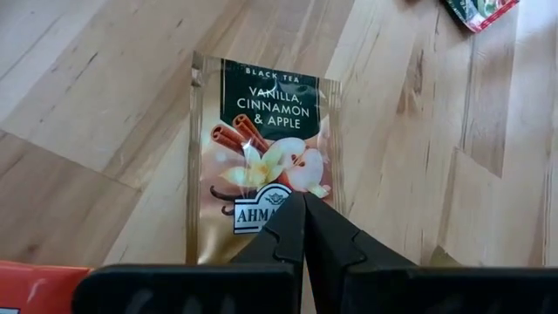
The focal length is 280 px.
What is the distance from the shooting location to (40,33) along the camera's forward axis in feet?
0.25

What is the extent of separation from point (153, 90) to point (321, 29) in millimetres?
69

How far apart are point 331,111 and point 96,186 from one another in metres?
0.08

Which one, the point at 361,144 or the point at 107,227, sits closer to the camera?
the point at 107,227

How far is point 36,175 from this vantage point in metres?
0.07

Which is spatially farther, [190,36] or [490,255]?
[490,255]

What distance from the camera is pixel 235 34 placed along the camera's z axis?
9.7cm

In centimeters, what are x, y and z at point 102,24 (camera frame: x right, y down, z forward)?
(-5.2, -3.9, 8.2)

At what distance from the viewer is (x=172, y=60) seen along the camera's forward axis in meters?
0.09

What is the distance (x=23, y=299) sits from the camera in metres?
0.07

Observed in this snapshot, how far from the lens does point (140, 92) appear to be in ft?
0.27

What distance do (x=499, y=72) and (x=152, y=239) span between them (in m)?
0.20

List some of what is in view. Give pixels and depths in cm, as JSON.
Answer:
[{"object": "tabletop", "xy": [104, 78], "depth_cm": 7.9}, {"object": "vanilla-cinnamon-apple sachet", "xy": [261, 149], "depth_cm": 9.6}]

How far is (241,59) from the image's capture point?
0.10m

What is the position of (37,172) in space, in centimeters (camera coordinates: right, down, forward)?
(-6.1, 0.3, 7.1)

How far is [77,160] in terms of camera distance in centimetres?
7.4

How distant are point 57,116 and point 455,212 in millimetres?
155

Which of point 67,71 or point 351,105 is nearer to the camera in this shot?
point 67,71
